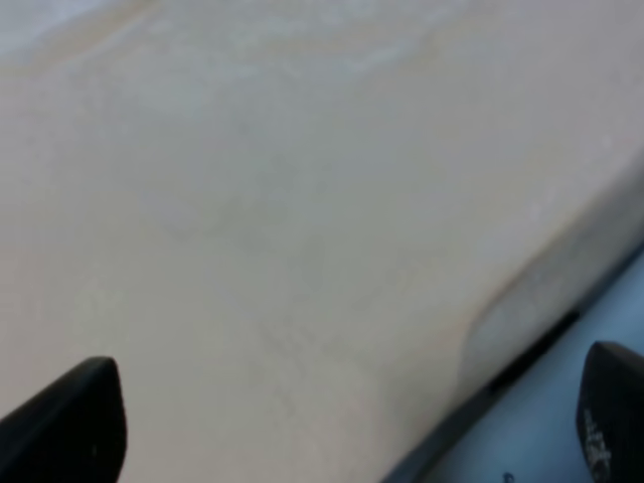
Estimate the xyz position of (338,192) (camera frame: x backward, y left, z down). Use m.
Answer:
(-0.337, -0.006, -0.029)

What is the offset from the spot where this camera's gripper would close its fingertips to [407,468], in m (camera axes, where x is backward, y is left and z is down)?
(-0.161, -0.033, 0.073)

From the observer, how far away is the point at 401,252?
1.070 ft

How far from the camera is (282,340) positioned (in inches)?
12.08

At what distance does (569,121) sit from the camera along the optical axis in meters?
0.363

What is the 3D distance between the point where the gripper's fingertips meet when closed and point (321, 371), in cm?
18.0

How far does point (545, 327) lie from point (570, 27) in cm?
20.2

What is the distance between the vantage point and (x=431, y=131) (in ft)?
1.166

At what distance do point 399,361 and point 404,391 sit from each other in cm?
1.5

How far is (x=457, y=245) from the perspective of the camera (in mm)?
329

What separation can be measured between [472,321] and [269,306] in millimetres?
105

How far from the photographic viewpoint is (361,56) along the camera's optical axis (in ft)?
1.221

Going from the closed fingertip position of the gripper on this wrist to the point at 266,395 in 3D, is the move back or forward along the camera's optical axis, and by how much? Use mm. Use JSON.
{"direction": "forward", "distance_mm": 172}

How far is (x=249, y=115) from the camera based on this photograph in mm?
352

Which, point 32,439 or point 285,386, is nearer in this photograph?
point 32,439

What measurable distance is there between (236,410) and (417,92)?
0.208 metres

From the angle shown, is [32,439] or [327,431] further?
[327,431]

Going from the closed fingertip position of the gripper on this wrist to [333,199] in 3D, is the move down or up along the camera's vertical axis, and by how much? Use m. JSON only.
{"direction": "up", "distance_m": 0.055}

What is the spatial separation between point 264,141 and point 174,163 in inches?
2.01

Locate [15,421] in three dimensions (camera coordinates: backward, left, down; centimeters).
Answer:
(-9.6, 4.9, 2.7)

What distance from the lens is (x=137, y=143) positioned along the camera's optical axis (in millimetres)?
340

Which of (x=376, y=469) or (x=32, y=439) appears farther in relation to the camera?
(x=376, y=469)

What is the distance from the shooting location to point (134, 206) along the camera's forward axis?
0.328m

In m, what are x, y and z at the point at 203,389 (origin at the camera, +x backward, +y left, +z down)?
(-0.296, 0.060, 0.070)

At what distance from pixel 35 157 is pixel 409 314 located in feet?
0.708
